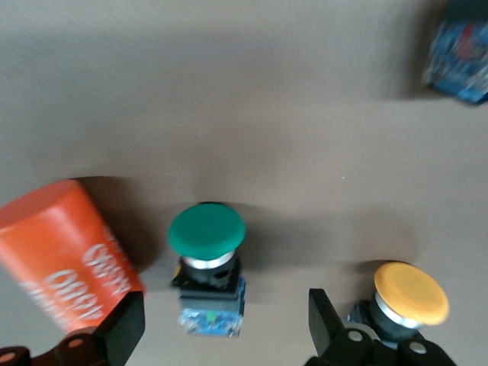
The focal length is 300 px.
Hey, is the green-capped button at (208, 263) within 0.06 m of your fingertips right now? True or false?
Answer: true
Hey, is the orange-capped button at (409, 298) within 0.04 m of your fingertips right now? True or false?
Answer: false
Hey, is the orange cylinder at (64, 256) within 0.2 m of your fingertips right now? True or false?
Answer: true
